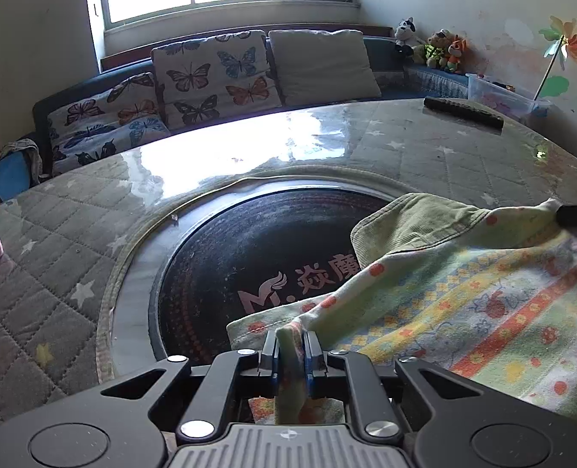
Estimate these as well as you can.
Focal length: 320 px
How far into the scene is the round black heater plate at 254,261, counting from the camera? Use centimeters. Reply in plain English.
The estimated depth of the round black heater plate at 254,261 from the camera is 23.9 centimeters.
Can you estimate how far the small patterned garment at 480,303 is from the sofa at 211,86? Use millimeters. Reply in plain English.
Going straight from the sofa at 211,86 to the small patterned garment at 480,303 covers 1636 millimeters.
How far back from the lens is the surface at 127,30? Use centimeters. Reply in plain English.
The surface at 127,30 appears at a camera distance of 174.1 centimeters.
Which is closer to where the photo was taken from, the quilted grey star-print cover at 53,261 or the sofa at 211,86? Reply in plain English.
Of the quilted grey star-print cover at 53,261 and the sofa at 211,86, the shallower in depth is the quilted grey star-print cover.
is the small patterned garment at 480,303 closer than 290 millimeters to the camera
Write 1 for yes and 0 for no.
1
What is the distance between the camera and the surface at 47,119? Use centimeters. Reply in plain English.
Measured from the camera, the surface at 47,119 is 124.7 centimeters away.
